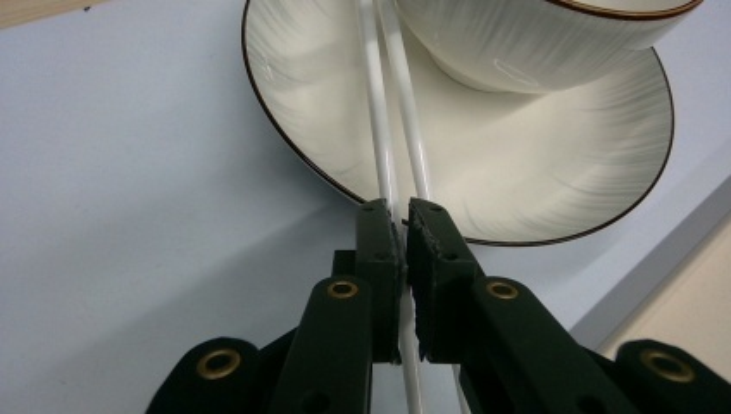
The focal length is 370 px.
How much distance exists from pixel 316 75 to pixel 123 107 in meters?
0.08

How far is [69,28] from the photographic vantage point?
166 mm

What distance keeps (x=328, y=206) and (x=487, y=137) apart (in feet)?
0.25

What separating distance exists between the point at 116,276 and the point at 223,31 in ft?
0.40

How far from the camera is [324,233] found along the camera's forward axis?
0.14m

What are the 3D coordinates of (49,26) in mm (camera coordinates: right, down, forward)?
(-140, -80, 164)

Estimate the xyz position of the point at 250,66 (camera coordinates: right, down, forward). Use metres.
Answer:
(-0.040, -0.049, 0.130)

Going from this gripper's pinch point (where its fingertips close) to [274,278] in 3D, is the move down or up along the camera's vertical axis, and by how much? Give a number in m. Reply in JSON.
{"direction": "down", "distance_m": 0.019}

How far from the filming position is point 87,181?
13.7 centimetres

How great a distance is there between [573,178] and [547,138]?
0.02m

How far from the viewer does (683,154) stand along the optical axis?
0.615 feet

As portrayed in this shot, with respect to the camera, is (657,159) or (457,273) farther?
(657,159)

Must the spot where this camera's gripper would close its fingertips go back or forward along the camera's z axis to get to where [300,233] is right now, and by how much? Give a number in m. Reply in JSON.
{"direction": "forward", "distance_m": 0.028}

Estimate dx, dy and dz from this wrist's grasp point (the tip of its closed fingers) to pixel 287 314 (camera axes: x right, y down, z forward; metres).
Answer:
(-0.037, 0.030, 0.015)

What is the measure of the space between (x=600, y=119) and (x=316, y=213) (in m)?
0.14

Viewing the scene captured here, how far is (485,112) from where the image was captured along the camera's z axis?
0.17 meters

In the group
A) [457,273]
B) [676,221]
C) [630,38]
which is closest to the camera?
[457,273]

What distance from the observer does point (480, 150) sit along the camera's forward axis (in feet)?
0.53

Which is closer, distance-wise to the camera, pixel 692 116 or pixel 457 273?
pixel 457 273

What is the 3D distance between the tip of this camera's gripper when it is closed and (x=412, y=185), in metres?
0.04

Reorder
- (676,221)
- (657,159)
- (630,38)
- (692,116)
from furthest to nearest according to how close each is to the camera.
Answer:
(692,116) → (676,221) → (657,159) → (630,38)

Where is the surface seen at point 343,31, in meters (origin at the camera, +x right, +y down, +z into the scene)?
(-0.009, -0.084, 0.178)

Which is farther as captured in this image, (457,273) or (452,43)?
(452,43)

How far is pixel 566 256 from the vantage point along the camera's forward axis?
152mm

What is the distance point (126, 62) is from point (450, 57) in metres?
0.14

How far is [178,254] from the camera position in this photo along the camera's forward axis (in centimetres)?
13.0

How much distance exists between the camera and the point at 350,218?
0.479ft
